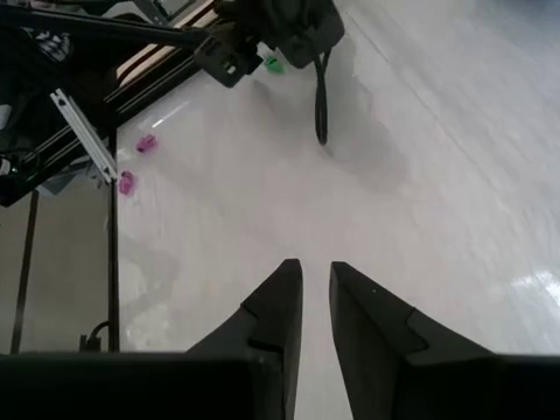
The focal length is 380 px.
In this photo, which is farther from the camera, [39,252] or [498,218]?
[39,252]

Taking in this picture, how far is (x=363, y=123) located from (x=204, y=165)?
0.206 metres

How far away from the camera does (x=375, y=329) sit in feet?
0.217

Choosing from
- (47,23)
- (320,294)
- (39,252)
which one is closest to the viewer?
(320,294)

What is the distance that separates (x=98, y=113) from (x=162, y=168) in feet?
0.578

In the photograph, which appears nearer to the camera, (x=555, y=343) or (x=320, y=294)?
(x=555, y=343)

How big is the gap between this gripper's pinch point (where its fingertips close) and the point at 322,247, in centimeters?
24.5

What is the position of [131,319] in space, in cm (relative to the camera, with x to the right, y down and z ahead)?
(-17.1, 12.5, 43.0)

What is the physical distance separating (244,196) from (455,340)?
1.226 feet

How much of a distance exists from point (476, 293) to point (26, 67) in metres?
0.601

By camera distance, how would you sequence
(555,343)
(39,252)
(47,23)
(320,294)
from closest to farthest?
(555,343), (320,294), (47,23), (39,252)

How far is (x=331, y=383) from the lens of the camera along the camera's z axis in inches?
11.69

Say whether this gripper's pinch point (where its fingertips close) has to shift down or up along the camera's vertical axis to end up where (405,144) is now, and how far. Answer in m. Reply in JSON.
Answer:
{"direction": "up", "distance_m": 0.082}

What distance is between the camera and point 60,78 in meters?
0.542

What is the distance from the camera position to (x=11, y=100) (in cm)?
119.5

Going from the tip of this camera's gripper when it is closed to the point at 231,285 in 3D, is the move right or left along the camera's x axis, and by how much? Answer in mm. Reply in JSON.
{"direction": "left", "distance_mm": 60}

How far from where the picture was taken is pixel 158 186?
1.662 feet

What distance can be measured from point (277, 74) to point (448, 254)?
1.046 ft

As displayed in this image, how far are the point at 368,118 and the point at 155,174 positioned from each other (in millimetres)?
296

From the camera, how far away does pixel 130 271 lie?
18.27 inches

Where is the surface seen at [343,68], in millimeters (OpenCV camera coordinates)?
(74, -165, 437)

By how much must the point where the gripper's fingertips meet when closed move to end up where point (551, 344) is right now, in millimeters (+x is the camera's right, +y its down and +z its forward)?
(166, 69, 132)

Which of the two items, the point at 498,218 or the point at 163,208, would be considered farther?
the point at 163,208

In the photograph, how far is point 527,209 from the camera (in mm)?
281

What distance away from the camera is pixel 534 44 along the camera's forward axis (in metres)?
0.335

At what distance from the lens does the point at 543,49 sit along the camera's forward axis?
0.329 meters

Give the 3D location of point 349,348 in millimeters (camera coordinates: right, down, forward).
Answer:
(15, 31, 83)
